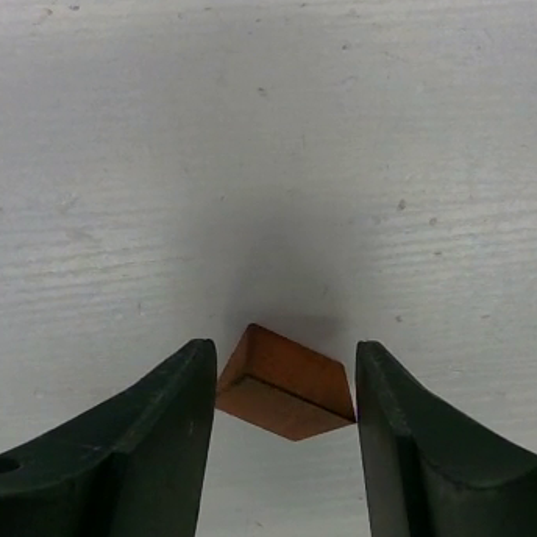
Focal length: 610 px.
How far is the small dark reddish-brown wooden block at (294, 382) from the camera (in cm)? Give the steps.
Real size ≈ 2.4 cm
Endpoints: (273, 431), (309, 348)
Apparent size = √((309 − 273)² + (431 − 348)²) = 90 px
Distance = focal length × real size / apparent size = 610 × 2.4 / 90 = 16.3 cm
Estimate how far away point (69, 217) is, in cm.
15.3
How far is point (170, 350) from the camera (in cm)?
16.6
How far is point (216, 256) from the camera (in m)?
0.16
